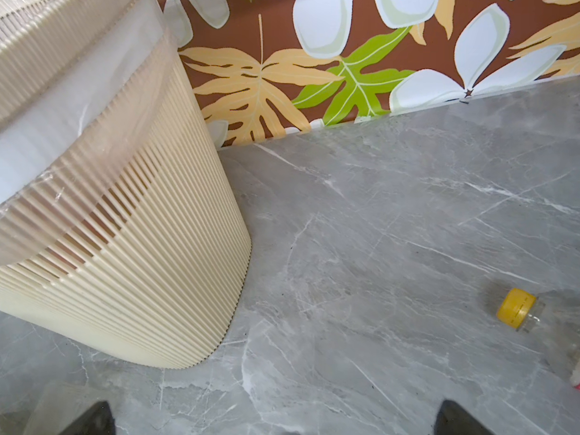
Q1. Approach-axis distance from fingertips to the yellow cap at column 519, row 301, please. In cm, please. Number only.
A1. 15.2

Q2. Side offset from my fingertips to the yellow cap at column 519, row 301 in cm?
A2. 20.3 to the right

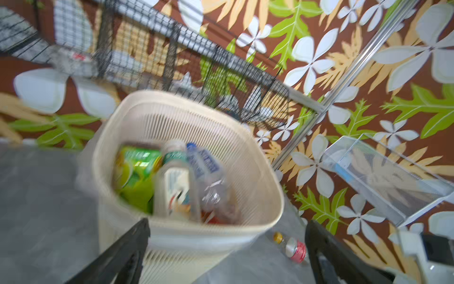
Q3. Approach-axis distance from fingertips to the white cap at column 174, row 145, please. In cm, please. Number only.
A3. 18.3

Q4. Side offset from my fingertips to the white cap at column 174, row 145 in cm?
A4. 9.1 to the left

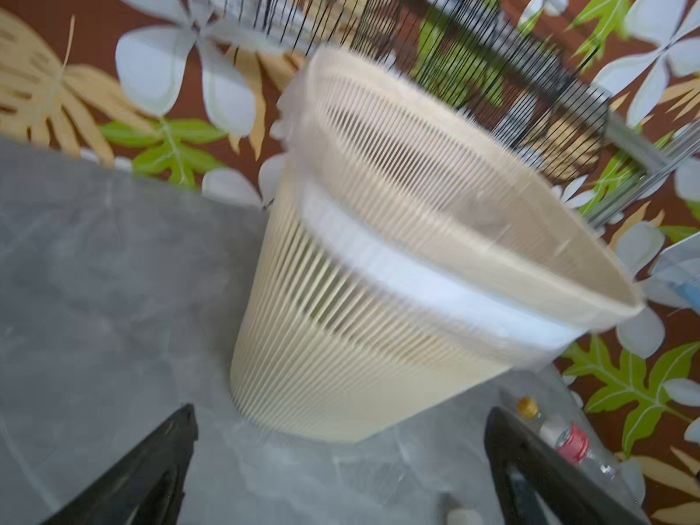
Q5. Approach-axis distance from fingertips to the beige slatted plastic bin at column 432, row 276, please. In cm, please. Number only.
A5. 5.8

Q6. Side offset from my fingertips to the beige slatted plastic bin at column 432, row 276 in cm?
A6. 4.4 to the right

